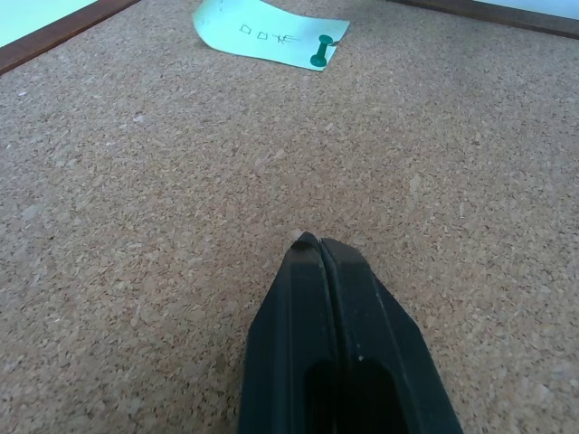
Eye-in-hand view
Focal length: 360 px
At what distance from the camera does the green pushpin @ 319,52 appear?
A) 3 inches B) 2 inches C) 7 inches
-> C
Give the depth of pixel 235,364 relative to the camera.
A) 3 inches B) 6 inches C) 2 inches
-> A
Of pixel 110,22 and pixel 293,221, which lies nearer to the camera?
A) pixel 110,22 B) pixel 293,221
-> B
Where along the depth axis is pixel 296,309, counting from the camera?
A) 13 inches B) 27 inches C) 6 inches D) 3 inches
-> D
